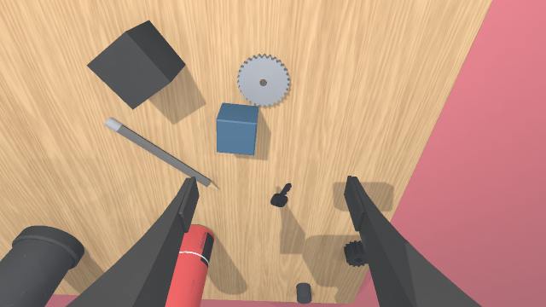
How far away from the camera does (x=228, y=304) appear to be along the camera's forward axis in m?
2.018

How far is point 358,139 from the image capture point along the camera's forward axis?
0.304 m

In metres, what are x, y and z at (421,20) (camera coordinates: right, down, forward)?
(0.128, -0.115, 0.232)

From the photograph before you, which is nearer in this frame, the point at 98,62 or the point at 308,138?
the point at 98,62

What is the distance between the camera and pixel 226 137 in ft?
0.850

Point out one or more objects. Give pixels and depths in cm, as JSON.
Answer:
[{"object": "gear", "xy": [266, 72], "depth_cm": 25.3}, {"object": "pencil", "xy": [158, 152], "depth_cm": 30.5}, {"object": "cube", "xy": [137, 64], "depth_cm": 21.1}, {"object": "block", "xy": [236, 129], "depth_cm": 25.4}, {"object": "cap", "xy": [304, 292], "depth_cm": 46.7}, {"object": "key", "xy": [281, 197], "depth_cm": 35.3}]

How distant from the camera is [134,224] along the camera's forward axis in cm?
39.2

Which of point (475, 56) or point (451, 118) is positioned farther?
point (451, 118)

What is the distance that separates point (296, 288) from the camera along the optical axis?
0.484 m

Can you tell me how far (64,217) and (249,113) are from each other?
32.6cm

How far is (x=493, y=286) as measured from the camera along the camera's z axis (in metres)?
1.847

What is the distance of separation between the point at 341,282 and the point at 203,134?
368 mm

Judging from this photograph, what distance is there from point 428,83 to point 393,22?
0.238 ft

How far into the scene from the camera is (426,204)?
1.382 meters

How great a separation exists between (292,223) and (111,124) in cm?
25.8

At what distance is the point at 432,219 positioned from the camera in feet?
4.757

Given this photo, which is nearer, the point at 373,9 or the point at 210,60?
the point at 373,9

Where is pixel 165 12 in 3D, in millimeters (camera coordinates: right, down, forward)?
(-92, -120, 230)
